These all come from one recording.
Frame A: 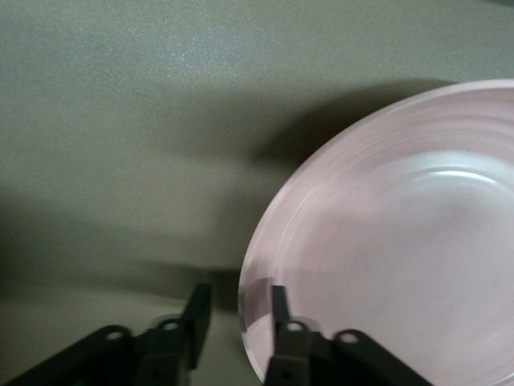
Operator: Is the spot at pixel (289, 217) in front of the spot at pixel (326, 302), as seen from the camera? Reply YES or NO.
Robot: YES.
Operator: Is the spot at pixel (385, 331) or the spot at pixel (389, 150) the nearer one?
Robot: The spot at pixel (389, 150).
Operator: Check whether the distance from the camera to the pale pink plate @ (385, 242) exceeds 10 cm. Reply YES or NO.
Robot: YES.
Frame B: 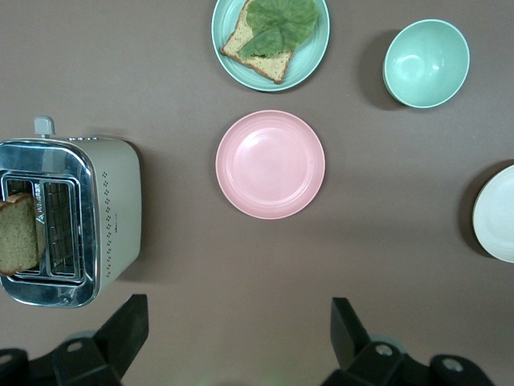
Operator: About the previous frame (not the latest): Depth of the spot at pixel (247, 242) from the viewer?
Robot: About 16.2 cm.
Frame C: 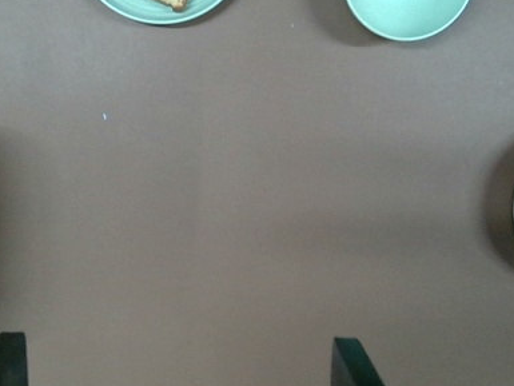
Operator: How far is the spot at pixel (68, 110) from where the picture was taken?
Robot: About 58.2 cm.
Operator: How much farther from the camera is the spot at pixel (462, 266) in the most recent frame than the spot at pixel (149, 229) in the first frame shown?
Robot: 48.6 cm.
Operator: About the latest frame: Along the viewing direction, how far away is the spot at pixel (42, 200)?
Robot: About 60.1 cm.
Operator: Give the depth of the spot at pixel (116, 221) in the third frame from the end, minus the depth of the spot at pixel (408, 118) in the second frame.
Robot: -40.8 cm.
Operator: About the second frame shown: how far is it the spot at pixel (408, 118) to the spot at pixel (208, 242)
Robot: About 44.7 cm.
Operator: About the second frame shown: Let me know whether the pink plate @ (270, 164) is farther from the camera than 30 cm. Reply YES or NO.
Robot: YES.
